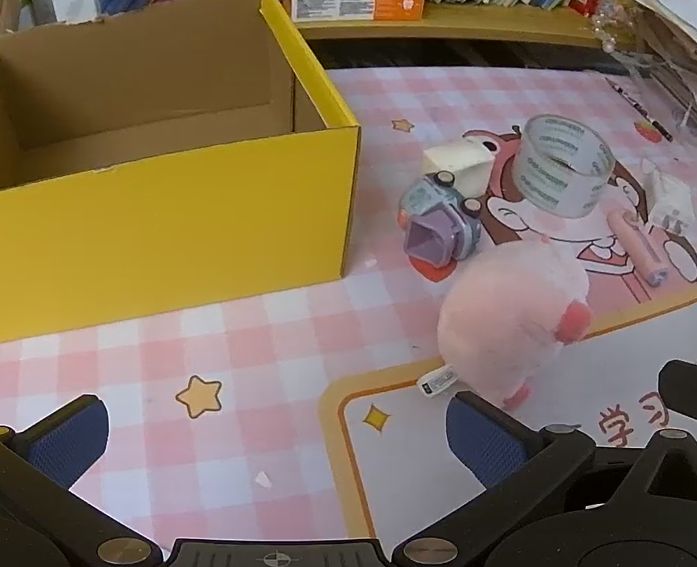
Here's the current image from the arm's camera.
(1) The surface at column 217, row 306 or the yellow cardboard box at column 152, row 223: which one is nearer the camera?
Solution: The yellow cardboard box at column 152, row 223.
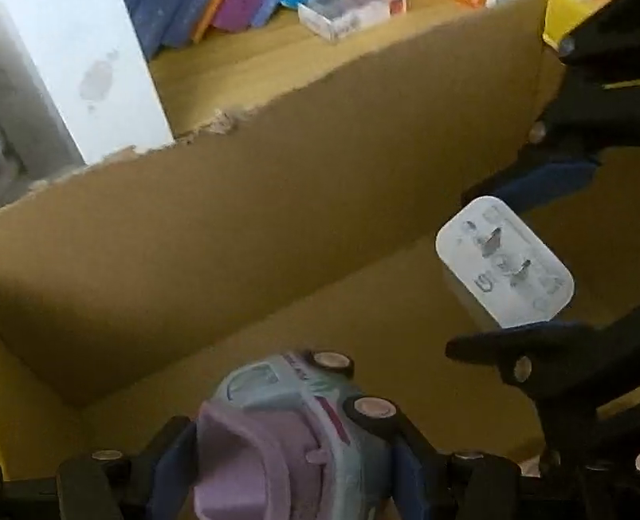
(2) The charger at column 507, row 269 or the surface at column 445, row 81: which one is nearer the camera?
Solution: The charger at column 507, row 269.
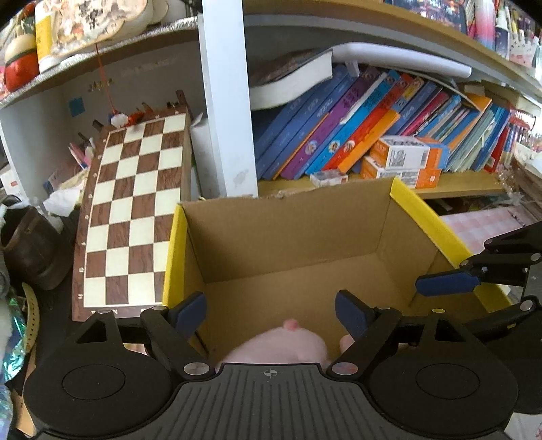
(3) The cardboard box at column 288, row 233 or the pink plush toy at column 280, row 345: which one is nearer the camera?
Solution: The pink plush toy.
